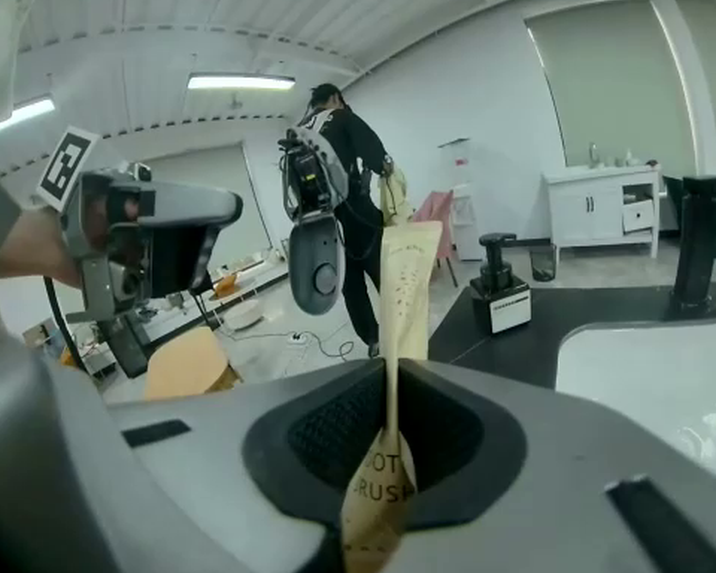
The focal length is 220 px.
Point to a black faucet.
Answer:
(700, 235)

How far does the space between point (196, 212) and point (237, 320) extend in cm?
279.1

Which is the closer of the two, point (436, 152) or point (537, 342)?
point (537, 342)

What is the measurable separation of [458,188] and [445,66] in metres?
1.565

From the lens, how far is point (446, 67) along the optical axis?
1.705 metres

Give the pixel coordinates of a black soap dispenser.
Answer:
(497, 282)

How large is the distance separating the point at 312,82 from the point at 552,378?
416.5 centimetres

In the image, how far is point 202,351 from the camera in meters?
1.243

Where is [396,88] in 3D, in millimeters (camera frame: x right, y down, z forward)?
(437, -2614, 2234)

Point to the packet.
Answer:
(403, 305)

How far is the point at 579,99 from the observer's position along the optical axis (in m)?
1.040

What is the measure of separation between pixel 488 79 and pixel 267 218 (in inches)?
162.01

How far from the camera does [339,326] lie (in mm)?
2052

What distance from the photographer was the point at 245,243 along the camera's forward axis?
13.040 ft

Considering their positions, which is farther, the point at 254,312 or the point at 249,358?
the point at 254,312

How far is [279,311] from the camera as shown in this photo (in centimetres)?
280.3

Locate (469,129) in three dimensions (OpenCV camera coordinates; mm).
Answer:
(1257, -1792, 1961)

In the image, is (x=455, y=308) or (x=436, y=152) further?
(x=436, y=152)

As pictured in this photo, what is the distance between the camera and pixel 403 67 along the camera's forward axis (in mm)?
2011

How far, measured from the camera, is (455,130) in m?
2.067
